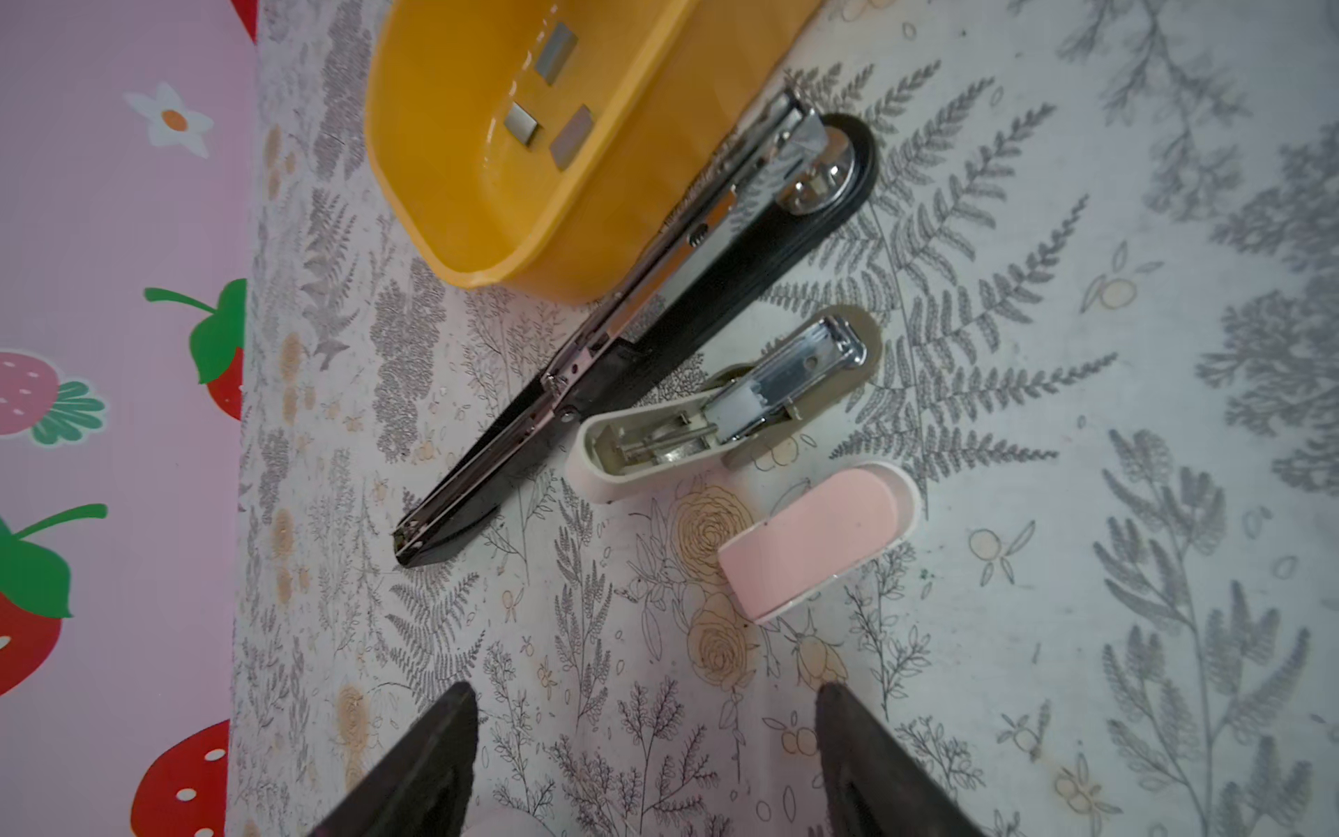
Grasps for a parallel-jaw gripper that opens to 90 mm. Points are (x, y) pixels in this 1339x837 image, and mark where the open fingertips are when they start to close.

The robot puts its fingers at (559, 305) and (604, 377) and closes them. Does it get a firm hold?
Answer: No

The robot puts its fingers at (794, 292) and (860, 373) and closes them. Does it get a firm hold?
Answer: No

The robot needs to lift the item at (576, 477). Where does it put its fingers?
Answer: [[630, 400], [688, 492]]

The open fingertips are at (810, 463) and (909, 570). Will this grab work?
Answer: Yes

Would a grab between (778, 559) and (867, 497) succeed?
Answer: No

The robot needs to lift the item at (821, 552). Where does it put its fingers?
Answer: [[788, 470], [863, 605]]

